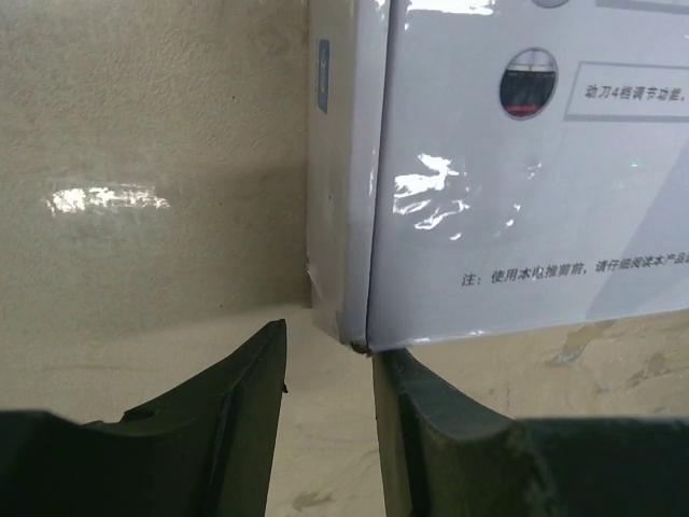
Looking at the spot at <536, 403> and the spot at <335, 208>, what sits nearer the lens is the spot at <335, 208>.
The camera sees the spot at <465, 238> at a depth of 0.097 m.
The spot at <448, 368> is at a depth of 0.207 m.
The distance between the lens and the spot at <55, 166> is 0.122 m.
The 3D distance between the spot at <448, 368> and the spot at <55, 166> comes to 0.179 m.
The camera sees the spot at <566, 191> at a depth of 0.098 m.
